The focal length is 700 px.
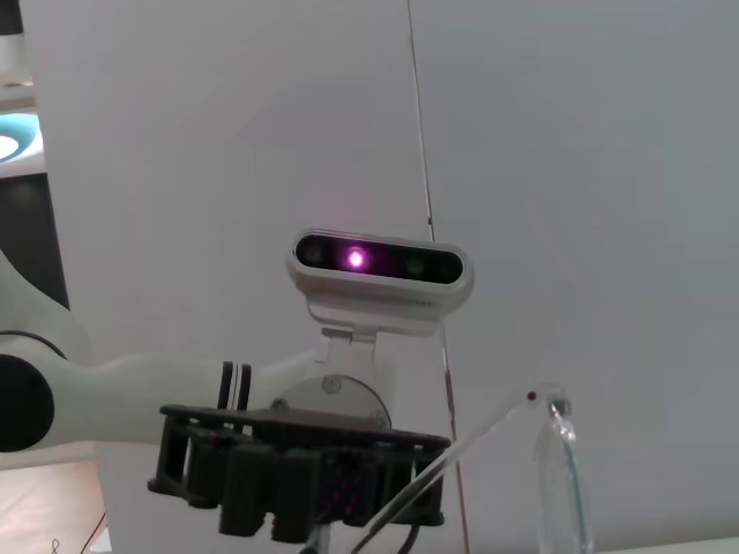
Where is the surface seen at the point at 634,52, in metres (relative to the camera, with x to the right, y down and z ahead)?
(0.254, -0.224, 0.699)

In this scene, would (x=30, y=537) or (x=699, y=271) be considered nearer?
(x=699, y=271)

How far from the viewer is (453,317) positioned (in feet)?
2.463

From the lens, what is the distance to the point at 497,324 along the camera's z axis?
2.462 ft

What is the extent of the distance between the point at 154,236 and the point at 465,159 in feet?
1.108

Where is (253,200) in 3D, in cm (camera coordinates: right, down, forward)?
(-13.0, -8.3, 73.5)

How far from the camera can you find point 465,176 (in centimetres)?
72.4

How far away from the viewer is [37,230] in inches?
138.84

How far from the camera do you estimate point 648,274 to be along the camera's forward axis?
73.5cm

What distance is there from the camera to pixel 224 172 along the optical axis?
0.731 metres

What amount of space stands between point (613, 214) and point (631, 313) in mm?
108

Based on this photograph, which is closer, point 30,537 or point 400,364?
point 400,364

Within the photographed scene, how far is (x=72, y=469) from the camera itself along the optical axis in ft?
8.154

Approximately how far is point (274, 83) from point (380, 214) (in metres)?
0.171

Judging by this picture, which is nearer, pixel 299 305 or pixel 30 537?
pixel 299 305

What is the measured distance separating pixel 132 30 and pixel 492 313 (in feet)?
1.543

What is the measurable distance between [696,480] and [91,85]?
766 millimetres

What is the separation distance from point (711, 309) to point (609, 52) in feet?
0.939

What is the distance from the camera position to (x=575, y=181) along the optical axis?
72.2cm

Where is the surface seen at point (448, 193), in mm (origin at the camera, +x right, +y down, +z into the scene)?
(74, -89, 728)

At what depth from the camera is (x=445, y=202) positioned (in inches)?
28.72
